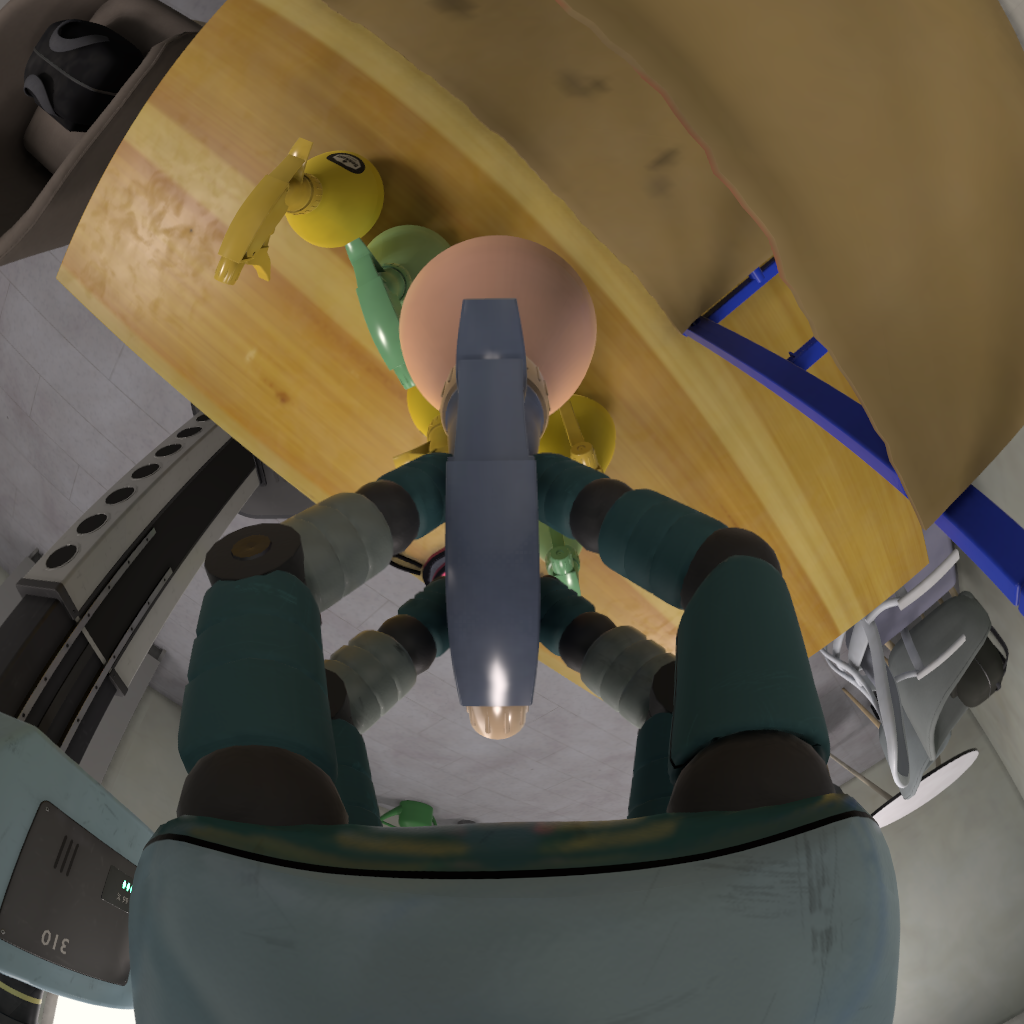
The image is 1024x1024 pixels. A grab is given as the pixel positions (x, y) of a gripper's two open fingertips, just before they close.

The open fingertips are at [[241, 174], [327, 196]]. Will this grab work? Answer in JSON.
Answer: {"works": true}

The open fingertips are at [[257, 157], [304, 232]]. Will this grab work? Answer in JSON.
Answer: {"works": true}

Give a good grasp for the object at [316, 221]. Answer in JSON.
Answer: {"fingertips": [[223, 206], [292, 265]]}

